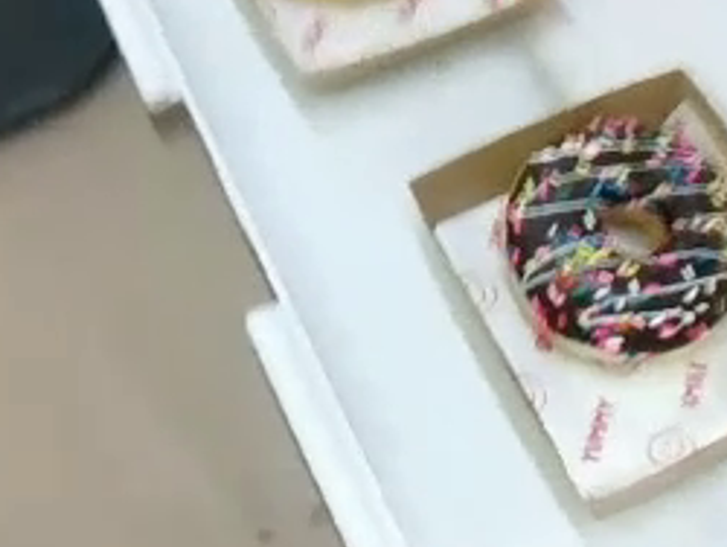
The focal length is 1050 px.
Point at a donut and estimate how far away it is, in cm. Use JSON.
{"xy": [617, 184], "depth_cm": 37.3}
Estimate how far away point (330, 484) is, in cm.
34.6
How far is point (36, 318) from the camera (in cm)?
38.9
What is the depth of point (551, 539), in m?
0.360
